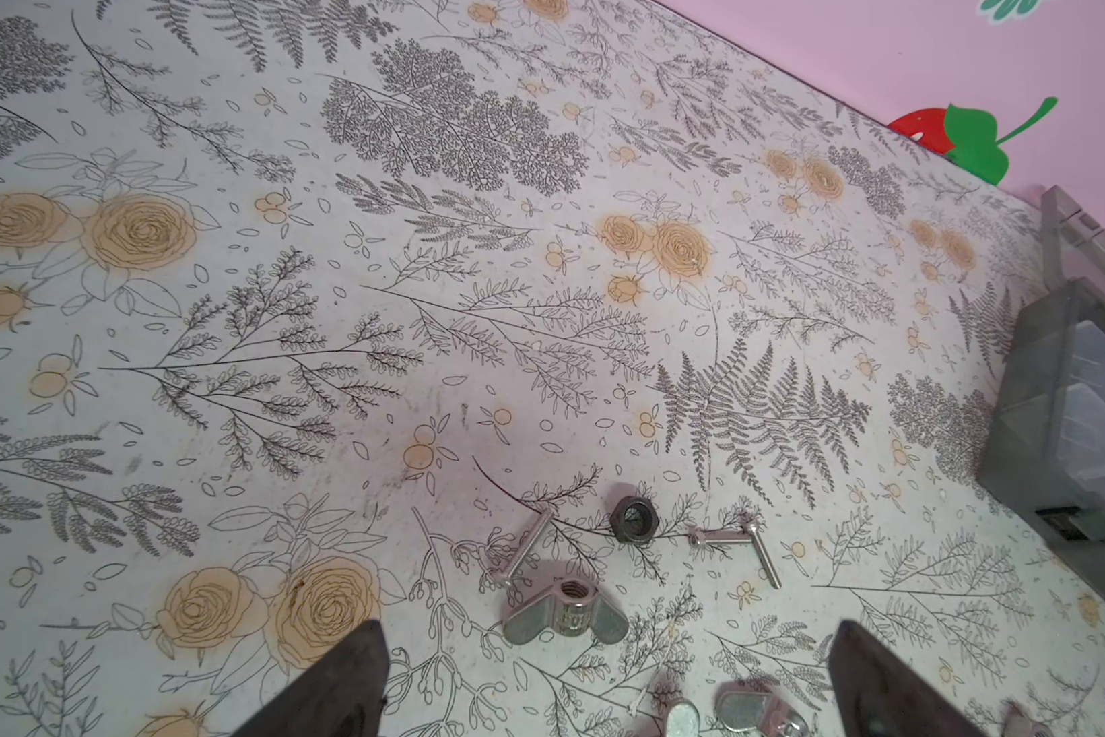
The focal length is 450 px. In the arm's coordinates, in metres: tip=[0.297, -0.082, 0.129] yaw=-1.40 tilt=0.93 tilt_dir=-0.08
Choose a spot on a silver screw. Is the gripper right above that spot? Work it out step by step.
Silver screw: at (502, 575)
Spot straight below the gripper: (532, 619)
Offset right in the image ≈ -0.014 m
Offset up in the image ≈ 0.016 m
Image right, in the arm's axes = (cos(yaw), sin(yaw)) = (cos(-1.40), sin(-1.40)) = (0.170, -0.985)
Image up, in the arm's axes = (-sin(yaw), cos(yaw)) = (0.985, 0.170)
Move = offset right * image right + offset up * image up = -0.014 * (0.170, -0.985) + 0.016 * (0.985, 0.170) = (0.013, 0.017) m
New position = tip + move = (0.297, -0.082) + (0.013, 0.017) = (0.310, -0.065) m
Distance to move = sqrt(0.013^2 + 0.017^2) = 0.021 m
Lined up (within 0.02 m)? 0.021 >= 0.02, so no
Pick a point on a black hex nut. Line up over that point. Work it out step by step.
Black hex nut: at (637, 519)
Spot straight below the gripper: (532, 619)
Offset right in the image ≈ 0.051 m
Offset up in the image ≈ 0.041 m
Image right, in the arm's axes = (cos(yaw), sin(yaw)) = (cos(-1.40), sin(-1.40)) = (0.170, -0.985)
Image up, in the arm's axes = (-sin(yaw), cos(yaw)) = (0.985, 0.170)
Move = offset right * image right + offset up * image up = 0.051 * (0.170, -0.985) + 0.041 * (0.985, 0.170) = (0.049, -0.043) m
New position = tip + move = (0.297, -0.082) + (0.049, -0.043) = (0.346, -0.125) m
Distance to move = sqrt(0.049^2 + (-0.043)^2) = 0.065 m
Lined up to begin with (within 0.02 m)? 0.065 >= 0.02, so no
